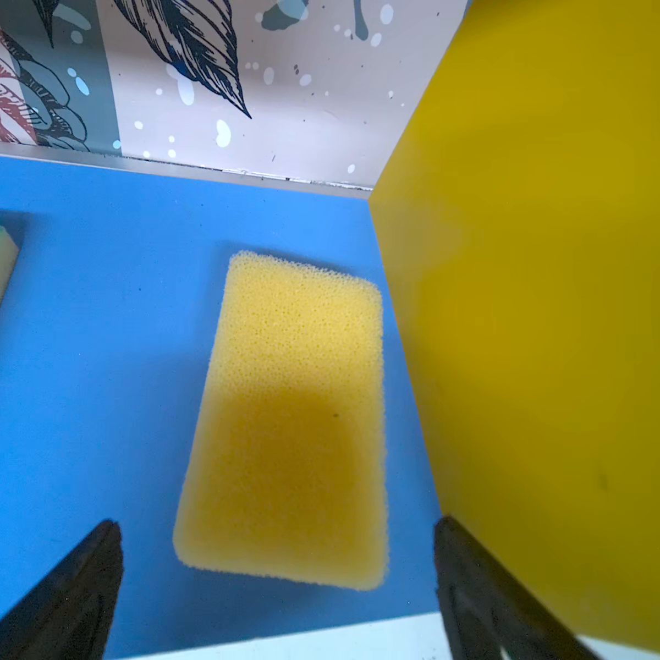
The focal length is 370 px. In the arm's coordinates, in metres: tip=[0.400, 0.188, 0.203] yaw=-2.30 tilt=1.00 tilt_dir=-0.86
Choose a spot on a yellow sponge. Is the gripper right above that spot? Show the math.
Yellow sponge: pixel (290, 411)
Going straight down, the gripper lands at: (257, 538)
Error right in the picture ≈ 0.011 m
Error up in the picture ≈ 0.038 m
Picture right, in the arm's axes = (cos(yaw), sin(yaw)) = (cos(-2.30), sin(-2.30)) = (-0.666, -0.746)
Picture up, in the arm's axes = (-sin(yaw), cos(yaw)) = (0.746, -0.666)
Move = error right * picture right + error up * picture up = 0.011 * (-0.666, -0.746) + 0.038 * (0.746, -0.666) = (0.021, -0.034) m
New position = tip + move = (0.400, 0.188) + (0.021, -0.034) = (0.421, 0.154) m
Distance to move = sqrt(0.021^2 + (-0.034)^2) = 0.040 m
Lined up (within 0.02 m)? 0.040 >= 0.02, so no
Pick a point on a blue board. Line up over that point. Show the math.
Blue board: pixel (96, 342)
Going straight down, the gripper lands at: (257, 538)
Error right in the picture ≈ -0.068 m
Error up in the picture ≈ 0.068 m
Picture right, in the arm's axes = (cos(yaw), sin(yaw)) = (cos(-2.30), sin(-2.30)) = (-0.666, -0.746)
Picture up, in the arm's axes = (-sin(yaw), cos(yaw)) = (0.746, -0.666)
Move = error right * picture right + error up * picture up = -0.068 * (-0.666, -0.746) + 0.068 * (0.746, -0.666) = (0.096, 0.005) m
New position = tip + move = (0.400, 0.188) + (0.096, 0.005) = (0.496, 0.193) m
Distance to move = sqrt(0.096^2 + 0.005^2) = 0.096 m
Already lined up (within 0.02 m)? 0.096 >= 0.02, so no
